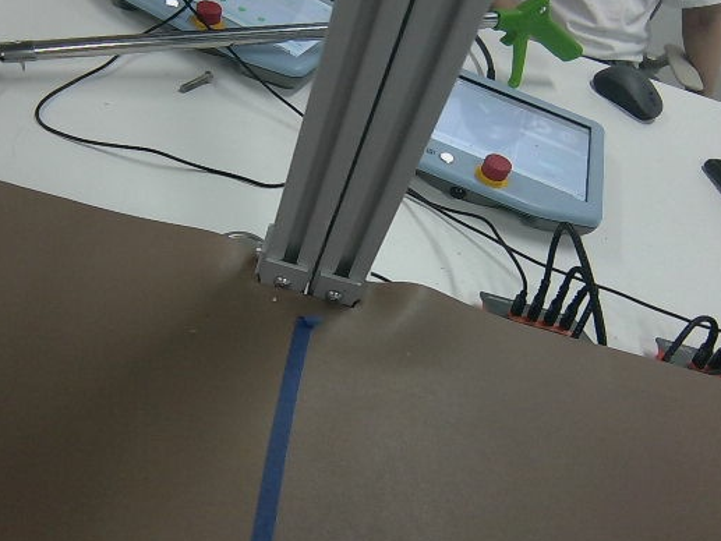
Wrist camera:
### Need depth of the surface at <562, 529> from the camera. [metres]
about 0.355 metres

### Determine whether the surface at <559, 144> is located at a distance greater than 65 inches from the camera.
nope

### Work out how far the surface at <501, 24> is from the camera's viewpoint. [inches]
about 32.7 inches

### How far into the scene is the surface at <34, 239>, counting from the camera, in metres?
about 0.373 metres

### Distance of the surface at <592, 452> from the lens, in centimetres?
about 39.4 centimetres

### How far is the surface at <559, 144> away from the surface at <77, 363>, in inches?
about 24.3 inches

